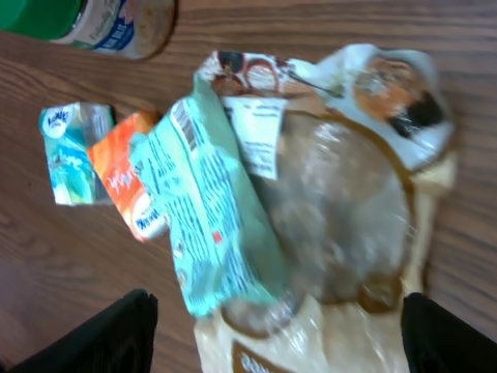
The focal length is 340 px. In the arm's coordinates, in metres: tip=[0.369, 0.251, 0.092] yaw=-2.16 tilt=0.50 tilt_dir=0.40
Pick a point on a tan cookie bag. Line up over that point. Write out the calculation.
Tan cookie bag: pixel (373, 207)
Going straight down, the gripper lands at: (348, 238)
Gap right in the image ≈ 0.011 m
Gap up in the image ≈ 0.016 m
Image right, in the arm's axes = (cos(yaw), sin(yaw)) = (cos(-2.16), sin(-2.16)) = (-0.556, -0.831)
Image up, in the arm's axes = (-sin(yaw), cos(yaw)) = (0.831, -0.556)
Move = gap right * image right + gap up * image up = 0.011 * (-0.556, -0.831) + 0.016 * (0.831, -0.556) = (0.007, -0.018) m
Target = tip + move = (0.369, 0.251) + (0.007, -0.018) = (0.376, 0.233) m
Distance to move = sqrt(0.007^2 + (-0.018)^2) = 0.019 m
Lined up to begin with (within 0.02 m)? 0.019 < 0.02, so yes
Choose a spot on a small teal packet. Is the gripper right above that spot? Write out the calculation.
Small teal packet: pixel (66, 150)
Going straight down, the gripper lands at: (348, 238)
Gap right in the image ≈ -0.204 m
Gap up in the image ≈ 0.034 m
Image right, in the arm's axes = (cos(yaw), sin(yaw)) = (cos(-2.16), sin(-2.16)) = (-0.556, -0.831)
Image up, in the arm's axes = (-sin(yaw), cos(yaw)) = (0.831, -0.556)
Move = gap right * image right + gap up * image up = -0.204 * (-0.556, -0.831) + 0.034 * (0.831, -0.556) = (0.142, 0.151) m
Target = tip + move = (0.369, 0.251) + (0.142, 0.151) = (0.511, 0.402) m
Distance to move = sqrt(0.142^2 + 0.151^2) = 0.207 m
Lined up (within 0.02 m)? 0.207 >= 0.02, so no
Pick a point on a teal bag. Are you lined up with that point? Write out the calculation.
Teal bag: pixel (206, 207)
Going straight down, the gripper lands at: (348, 238)
Gap right in the image ≈ -0.068 m
Gap up in the image ≈ 0.011 m
Image right, in the arm's axes = (cos(yaw), sin(yaw)) = (cos(-2.16), sin(-2.16)) = (-0.556, -0.831)
Image up, in the arm's axes = (-sin(yaw), cos(yaw)) = (0.831, -0.556)
Move = gap right * image right + gap up * image up = -0.068 * (-0.556, -0.831) + 0.011 * (0.831, -0.556) = (0.047, 0.050) m
Target = tip + move = (0.369, 0.251) + (0.047, 0.050) = (0.416, 0.301) m
Distance to move = sqrt(0.047^2 + 0.050^2) = 0.069 m
Lined up (within 0.02 m)? 0.069 >= 0.02, so no
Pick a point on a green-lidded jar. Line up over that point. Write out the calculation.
Green-lidded jar: pixel (71, 21)
Going straight down, the gripper lands at: (348, 238)
Gap right in the image ≈ -0.137 m
Gap up in the image ≈ 0.104 m
Image right, in the arm's axes = (cos(yaw), sin(yaw)) = (cos(-2.16), sin(-2.16)) = (-0.556, -0.831)
Image up, in the arm's axes = (-sin(yaw), cos(yaw)) = (0.831, -0.556)
Move = gap right * image right + gap up * image up = -0.137 * (-0.556, -0.831) + 0.104 * (0.831, -0.556) = (0.163, 0.056) m
Target = tip + move = (0.369, 0.251) + (0.163, 0.056) = (0.532, 0.307) m
Distance to move = sqrt(0.163^2 + 0.056^2) = 0.172 m
Lined up to begin with (within 0.02 m)? 0.172 >= 0.02, so no
